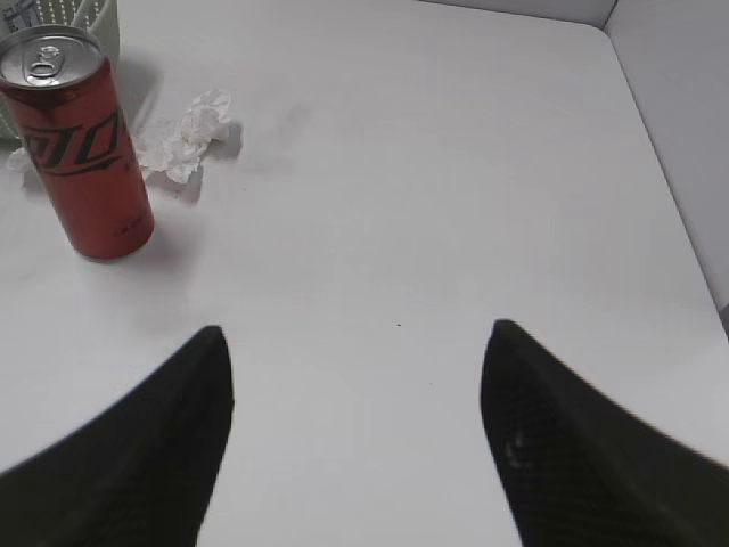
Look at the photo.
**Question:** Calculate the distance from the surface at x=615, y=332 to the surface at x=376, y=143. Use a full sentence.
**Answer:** In the real scene, the surface at x=615, y=332 and the surface at x=376, y=143 are separated by 24.0 cm, point to point.

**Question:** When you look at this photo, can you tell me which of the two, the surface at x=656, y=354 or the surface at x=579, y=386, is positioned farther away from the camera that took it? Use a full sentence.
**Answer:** When the surface at x=656, y=354 and the surface at x=579, y=386 are compared by camera distance, the farther is the surface at x=656, y=354.

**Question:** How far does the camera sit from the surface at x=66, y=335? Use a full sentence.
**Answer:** The surface at x=66, y=335 appears at a camera distance of 34.0 cm.

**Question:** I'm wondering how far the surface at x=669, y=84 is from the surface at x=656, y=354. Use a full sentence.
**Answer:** The direct distance between the surface at x=656, y=354 and the surface at x=669, y=84 works out to 27.7 cm.

